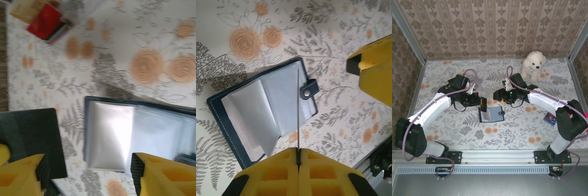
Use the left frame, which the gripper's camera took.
The black card near 31,141 is positioned to the gripper's left.
From the end effector fingertips to the red card near 47,23 it is 263 millimeters.
Pointing the fingers straight at the yellow-orange card near 23,10 calls for a shift of 113 millimeters left and 94 millimeters up.
The approach-axis offset between the TCP and the yellow-orange card near 23,10 is 248 millimeters.
Ignoring sideways offset, the black card near 31,141 is ahead of the fingertips along the gripper's axis by 43 millimeters.
